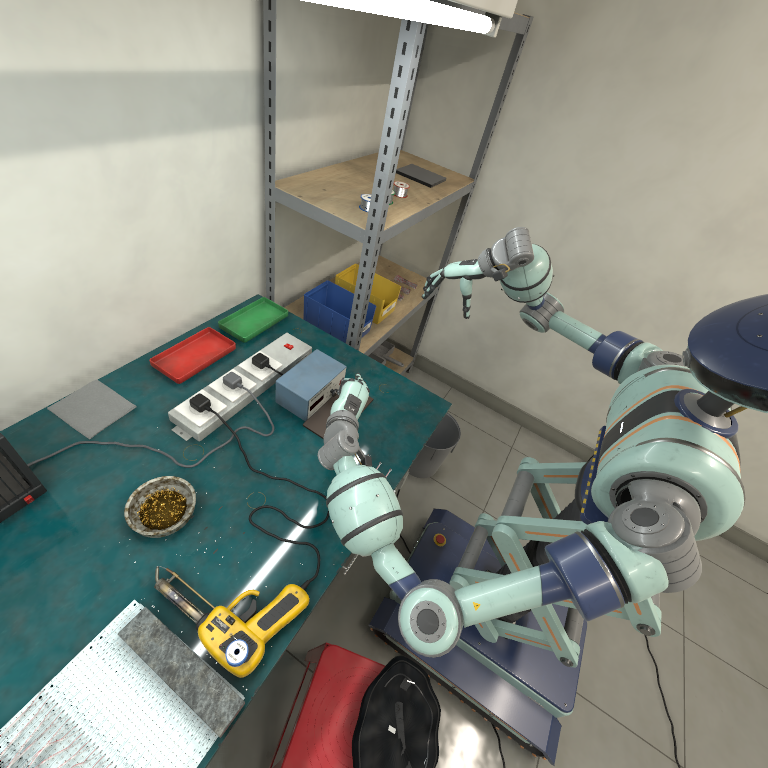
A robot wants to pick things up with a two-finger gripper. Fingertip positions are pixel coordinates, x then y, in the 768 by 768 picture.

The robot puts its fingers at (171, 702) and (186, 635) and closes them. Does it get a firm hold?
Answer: Yes

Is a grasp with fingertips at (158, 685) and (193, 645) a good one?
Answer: Yes

